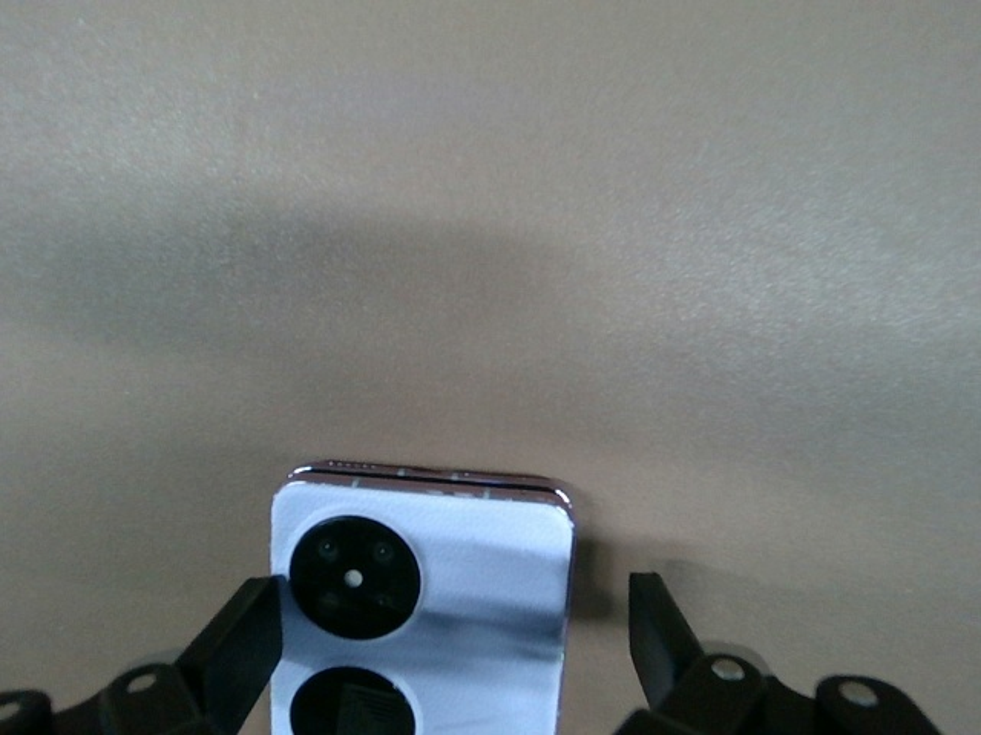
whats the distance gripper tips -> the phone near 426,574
21 mm
